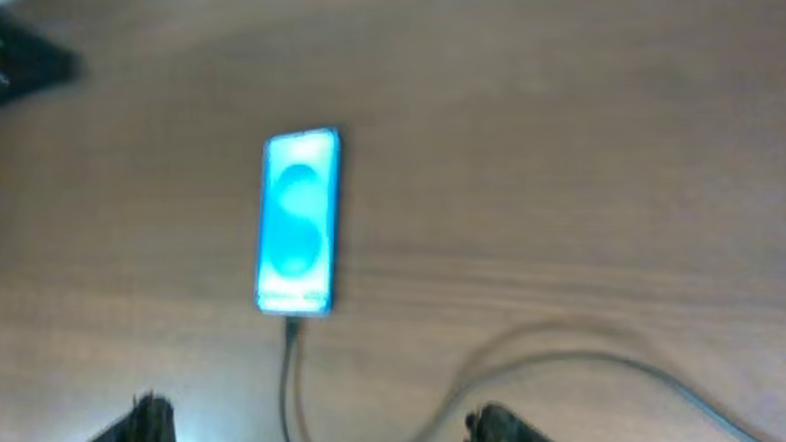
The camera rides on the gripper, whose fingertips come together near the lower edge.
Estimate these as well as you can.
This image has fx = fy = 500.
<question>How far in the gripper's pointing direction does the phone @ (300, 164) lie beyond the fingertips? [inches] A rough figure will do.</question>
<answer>14 in.</answer>
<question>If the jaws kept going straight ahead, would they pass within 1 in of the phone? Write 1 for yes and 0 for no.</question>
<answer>0</answer>
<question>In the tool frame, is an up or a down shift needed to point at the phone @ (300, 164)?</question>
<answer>Down.</answer>
